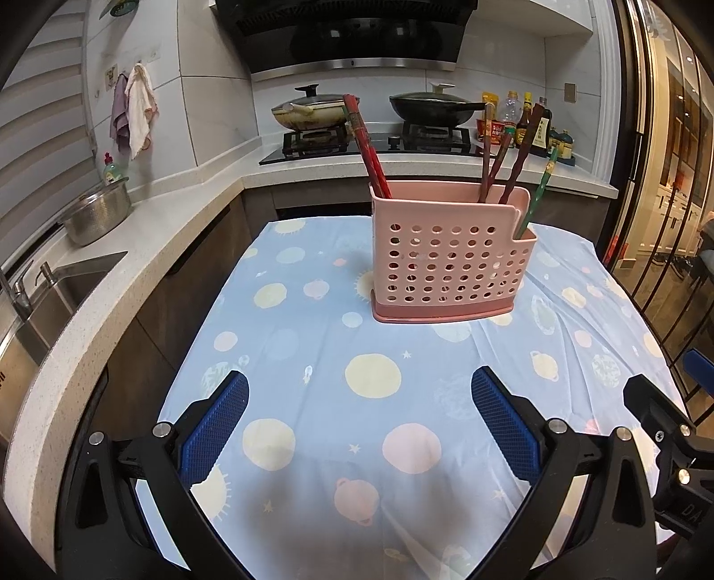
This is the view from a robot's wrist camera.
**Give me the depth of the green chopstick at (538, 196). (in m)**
0.260 meters

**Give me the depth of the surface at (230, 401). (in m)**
0.092 meters

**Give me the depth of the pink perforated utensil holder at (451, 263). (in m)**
0.261 meters

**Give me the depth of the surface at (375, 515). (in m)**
0.156 meters

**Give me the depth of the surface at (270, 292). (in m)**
0.360 meters

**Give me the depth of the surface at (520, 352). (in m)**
0.264 meters

